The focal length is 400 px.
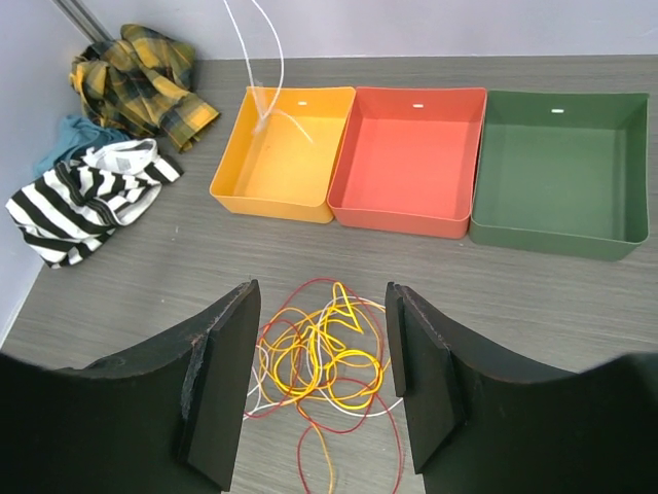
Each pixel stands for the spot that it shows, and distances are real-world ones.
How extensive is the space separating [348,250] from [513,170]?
25.2 cm

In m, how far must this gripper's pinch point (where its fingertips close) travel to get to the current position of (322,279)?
0.407

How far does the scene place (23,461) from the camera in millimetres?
41

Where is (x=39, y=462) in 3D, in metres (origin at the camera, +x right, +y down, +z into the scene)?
(-0.032, 0.024, 0.044)

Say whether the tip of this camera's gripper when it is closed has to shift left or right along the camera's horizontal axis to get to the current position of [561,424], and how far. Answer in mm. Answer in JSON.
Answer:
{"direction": "right", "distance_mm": 29}

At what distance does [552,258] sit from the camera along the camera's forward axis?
492mm

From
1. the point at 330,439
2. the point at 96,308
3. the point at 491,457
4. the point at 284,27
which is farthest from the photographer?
the point at 284,27

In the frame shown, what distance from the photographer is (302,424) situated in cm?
48.9

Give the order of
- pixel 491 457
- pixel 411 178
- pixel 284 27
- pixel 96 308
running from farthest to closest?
pixel 284 27 → pixel 96 308 → pixel 411 178 → pixel 491 457

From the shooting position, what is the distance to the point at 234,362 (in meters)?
0.112

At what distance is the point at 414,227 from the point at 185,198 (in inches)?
15.24

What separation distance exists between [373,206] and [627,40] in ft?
1.390

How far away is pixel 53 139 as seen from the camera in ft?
2.480

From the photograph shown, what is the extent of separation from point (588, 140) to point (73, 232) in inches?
30.45

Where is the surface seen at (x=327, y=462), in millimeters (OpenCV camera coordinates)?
(-4, 251, 465)

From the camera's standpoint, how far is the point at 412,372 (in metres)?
0.112

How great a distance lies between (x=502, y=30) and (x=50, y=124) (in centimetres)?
79.8

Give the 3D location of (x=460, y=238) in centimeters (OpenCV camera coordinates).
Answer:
(17.0, -1.1, 52.9)

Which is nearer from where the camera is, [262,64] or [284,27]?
[284,27]

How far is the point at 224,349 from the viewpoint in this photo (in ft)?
0.330

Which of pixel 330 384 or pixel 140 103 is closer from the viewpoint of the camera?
pixel 330 384

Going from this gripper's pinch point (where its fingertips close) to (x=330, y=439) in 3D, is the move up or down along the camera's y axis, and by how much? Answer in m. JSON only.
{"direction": "down", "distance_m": 0.211}

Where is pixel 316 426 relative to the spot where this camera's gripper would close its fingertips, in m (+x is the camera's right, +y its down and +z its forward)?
(-0.015, 0.199, 0.334)

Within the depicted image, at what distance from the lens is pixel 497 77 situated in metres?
0.617

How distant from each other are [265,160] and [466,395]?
62.8cm

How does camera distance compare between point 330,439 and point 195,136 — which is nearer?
point 330,439

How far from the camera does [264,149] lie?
2.197 feet
